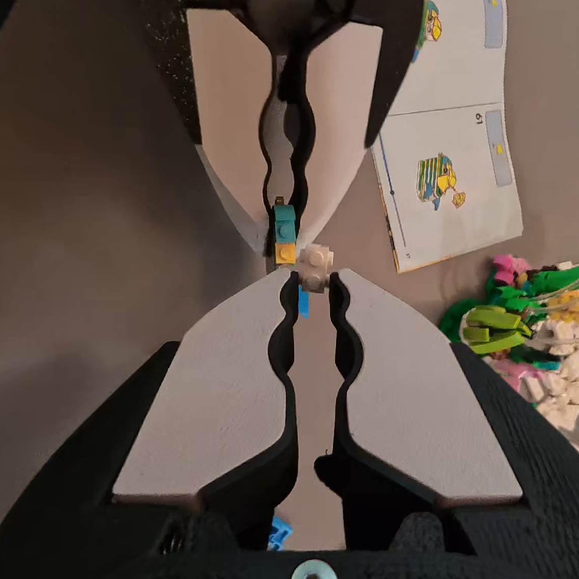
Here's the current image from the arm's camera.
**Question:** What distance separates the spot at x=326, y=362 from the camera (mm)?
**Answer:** Approx. 240 millimeters

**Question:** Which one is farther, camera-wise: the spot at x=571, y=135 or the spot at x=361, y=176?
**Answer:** The spot at x=571, y=135

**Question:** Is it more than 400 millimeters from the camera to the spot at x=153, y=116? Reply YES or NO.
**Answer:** NO

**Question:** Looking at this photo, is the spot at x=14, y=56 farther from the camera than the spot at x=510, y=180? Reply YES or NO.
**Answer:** NO

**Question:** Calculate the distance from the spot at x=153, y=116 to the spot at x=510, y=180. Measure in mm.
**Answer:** Approx. 254 millimeters

